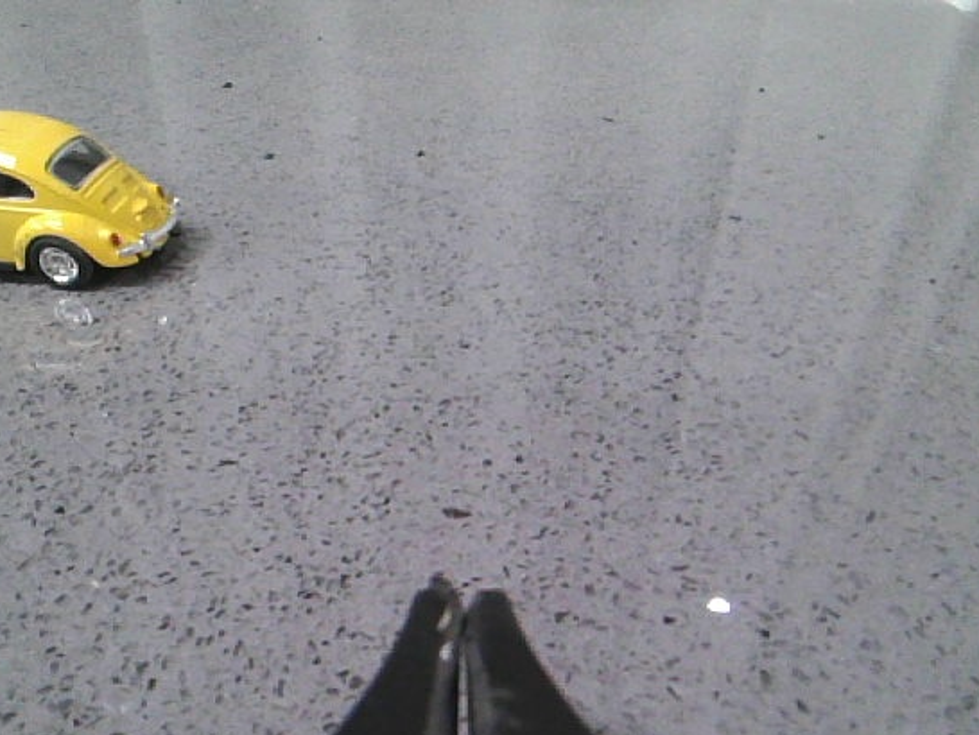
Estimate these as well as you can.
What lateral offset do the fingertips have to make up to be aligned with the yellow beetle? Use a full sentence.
Lining my fingers up with the yellow beetle takes a sideways move of 0.129 meters to the left.
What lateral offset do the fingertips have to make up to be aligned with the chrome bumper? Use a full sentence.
Lining my fingers up with the chrome bumper takes a sideways move of 0.091 meters to the left.
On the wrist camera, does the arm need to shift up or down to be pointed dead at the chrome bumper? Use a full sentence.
In image space, the end effector points at the chrome bumper after moving up.
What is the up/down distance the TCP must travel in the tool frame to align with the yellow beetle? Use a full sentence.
The vertical component of the yellow beetle's offset from the gripper axis, in the wrist image, is 0.042 meters up.
